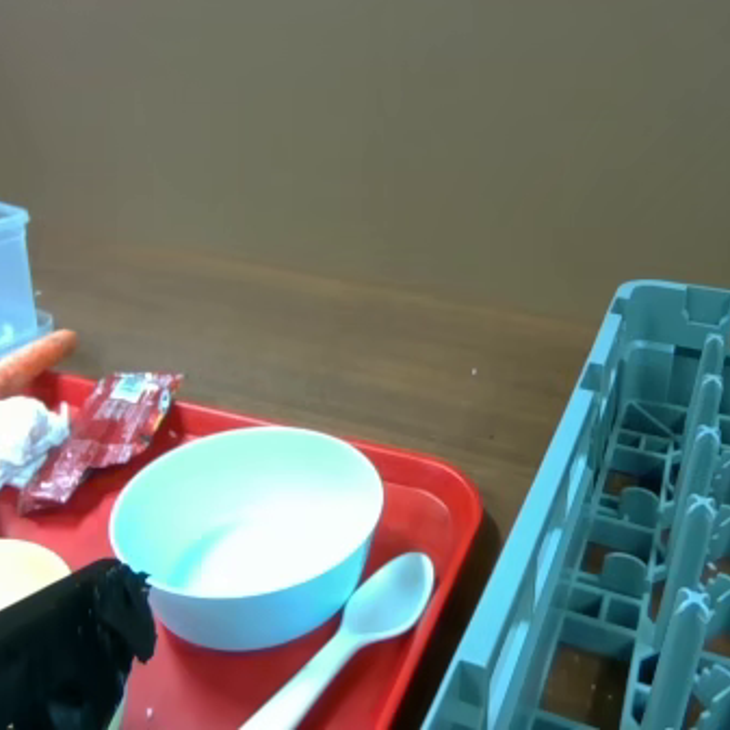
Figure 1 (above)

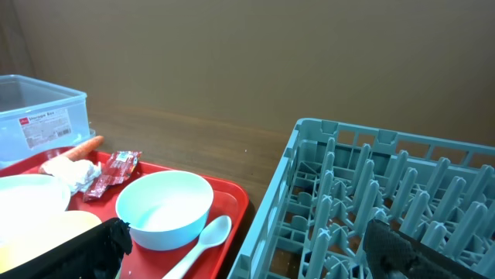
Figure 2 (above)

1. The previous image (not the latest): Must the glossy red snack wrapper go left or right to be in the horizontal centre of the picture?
right
